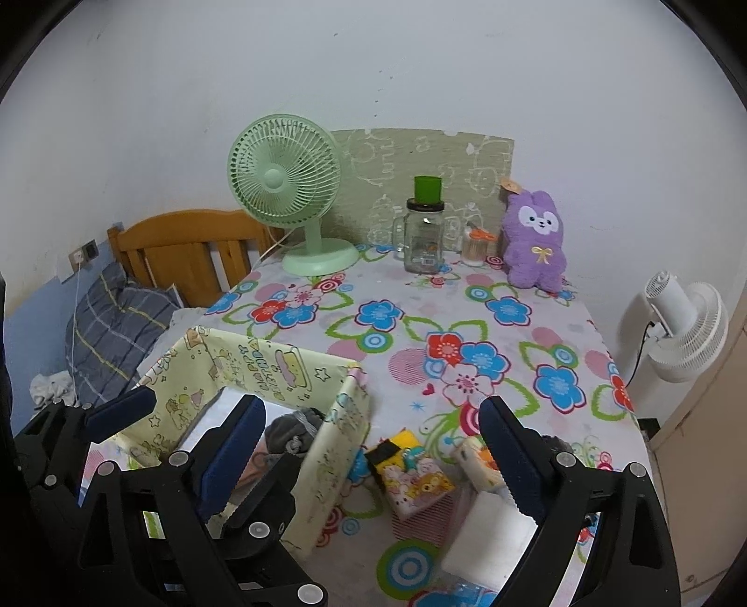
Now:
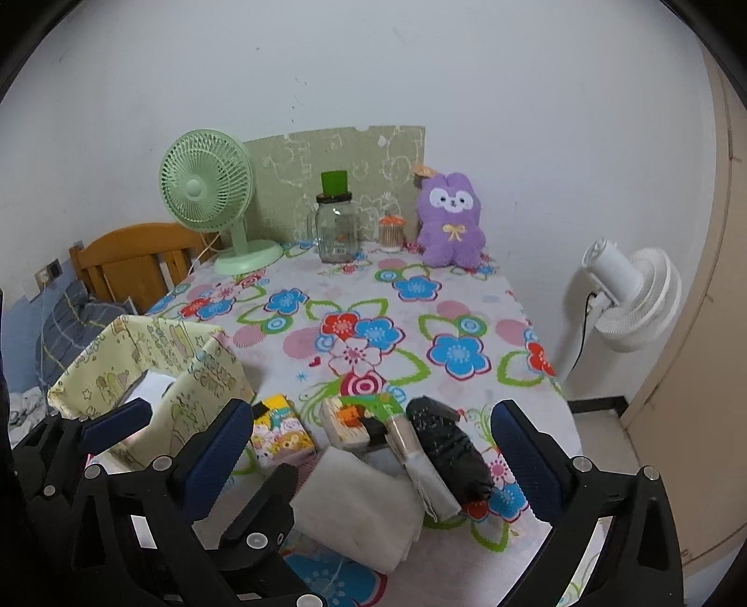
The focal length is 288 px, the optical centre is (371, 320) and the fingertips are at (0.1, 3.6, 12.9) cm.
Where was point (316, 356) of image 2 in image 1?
[428, 382]
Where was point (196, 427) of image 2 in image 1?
[332, 478]
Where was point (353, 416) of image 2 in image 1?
[490, 456]
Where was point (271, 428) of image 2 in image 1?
[405, 470]
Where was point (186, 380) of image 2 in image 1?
[332, 433]
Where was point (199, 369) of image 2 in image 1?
[342, 416]
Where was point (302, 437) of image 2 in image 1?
[442, 479]
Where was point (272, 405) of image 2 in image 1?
[402, 444]
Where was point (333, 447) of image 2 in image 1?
[482, 490]
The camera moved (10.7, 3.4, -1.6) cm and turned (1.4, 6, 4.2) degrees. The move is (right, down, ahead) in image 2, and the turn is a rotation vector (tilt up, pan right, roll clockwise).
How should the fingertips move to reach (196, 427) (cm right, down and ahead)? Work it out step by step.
In image 1: (332, 478)
Lens distortion: too large to triangulate
Estimated depth ~ 19.7 cm
Right of the camera ~ -14.6 cm
Down from the camera ~ 9.0 cm
From the fingertips = (right, down, depth) - fingertips = (-14.6, 9.0, 19.7) - (0.1, 3.6, 12.9) = (-14.7, 5.4, 6.8) cm
If I closed now, would that point be between the fingertips? no
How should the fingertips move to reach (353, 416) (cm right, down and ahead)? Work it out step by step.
In image 1: (490, 456)
Lens distortion: too large to triangulate
Estimated depth ~ 23.4 cm
Right of the camera ~ -1.5 cm
Down from the camera ~ 8.2 cm
From the fingertips = (right, down, depth) - fingertips = (-1.5, 8.2, 23.4) - (0.1, 3.6, 12.9) = (-1.6, 4.6, 10.5) cm
If I closed now, would that point be between the fingertips? no
